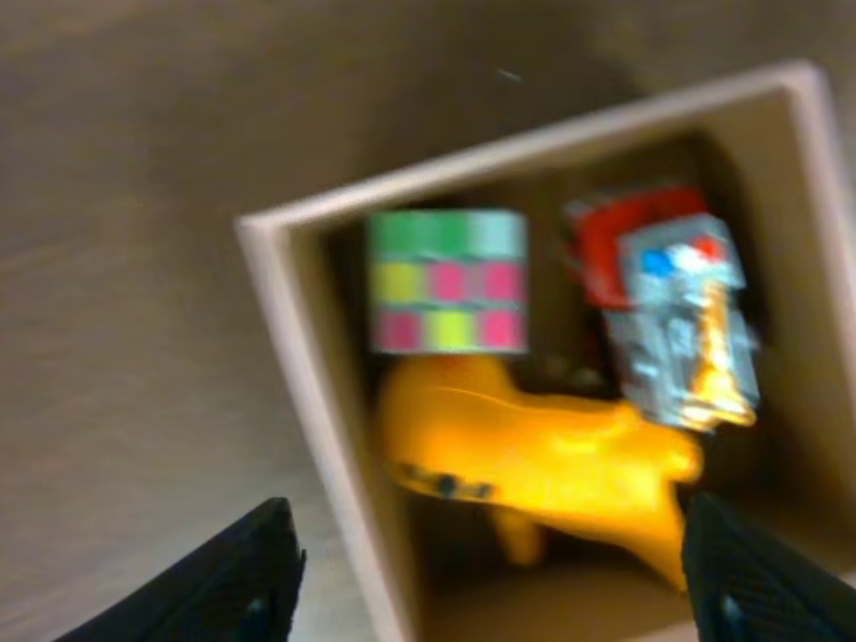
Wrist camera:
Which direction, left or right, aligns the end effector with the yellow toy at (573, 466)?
right
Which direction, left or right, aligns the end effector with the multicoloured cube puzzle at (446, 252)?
left
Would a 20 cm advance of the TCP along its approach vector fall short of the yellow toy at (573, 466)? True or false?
false
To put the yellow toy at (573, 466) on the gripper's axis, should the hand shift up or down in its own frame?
down
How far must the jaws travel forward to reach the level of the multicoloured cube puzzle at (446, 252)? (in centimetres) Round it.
14
